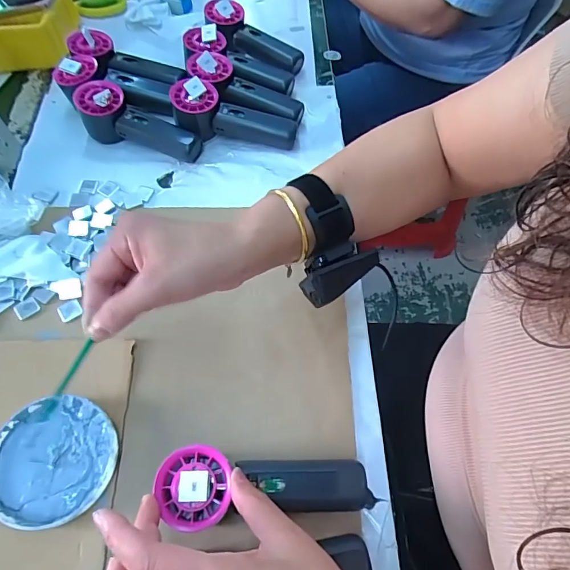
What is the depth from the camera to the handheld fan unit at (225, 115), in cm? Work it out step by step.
Edges: (169, 91), (292, 147)
Actual size across the line of sight ≈ 17.1 cm
Size in pixels = sqrt((292 - 169)^2 + (147 - 91)^2) = 135 px
Focal length ≈ 420 px
Depth = focal length * actual size / size in pixels = 420 * 17.1 / 135 = 53.2 cm
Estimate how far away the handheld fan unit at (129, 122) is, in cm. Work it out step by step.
Edges: (77, 87), (193, 162)
Actual size across the line of sight ≈ 17.1 cm
Size in pixels = sqrt((193 - 77)^2 + (162 - 87)^2) = 138 px
Depth = focal length * actual size / size in pixels = 420 * 17.1 / 138 = 52.0 cm
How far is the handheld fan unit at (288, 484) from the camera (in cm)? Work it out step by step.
Edges: (153, 493), (363, 467)
Actual size across the line of sight ≈ 16.4 cm
Size in pixels = sqrt((363 - 153)^2 + (493 - 467)^2) = 212 px
Depth = focal length * actual size / size in pixels = 420 * 16.4 / 212 = 32.5 cm
